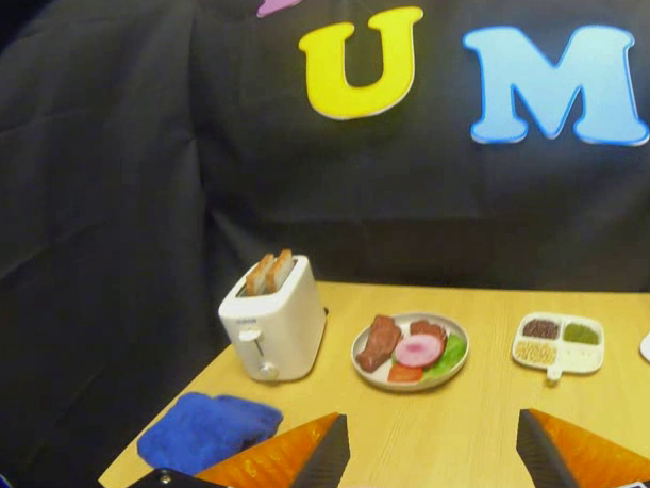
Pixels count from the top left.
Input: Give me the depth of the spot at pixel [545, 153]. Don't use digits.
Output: fifty centimetres
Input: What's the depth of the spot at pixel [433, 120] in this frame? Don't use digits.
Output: fifty-eight centimetres
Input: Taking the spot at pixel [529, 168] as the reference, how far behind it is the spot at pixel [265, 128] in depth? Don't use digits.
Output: nineteen centimetres
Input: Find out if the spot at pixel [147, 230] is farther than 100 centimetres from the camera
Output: nope
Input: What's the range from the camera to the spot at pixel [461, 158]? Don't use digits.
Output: fifty-eight centimetres
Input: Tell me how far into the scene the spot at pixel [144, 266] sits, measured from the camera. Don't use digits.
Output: eighty-one centimetres
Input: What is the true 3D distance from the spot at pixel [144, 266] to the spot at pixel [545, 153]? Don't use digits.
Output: ninety-three centimetres
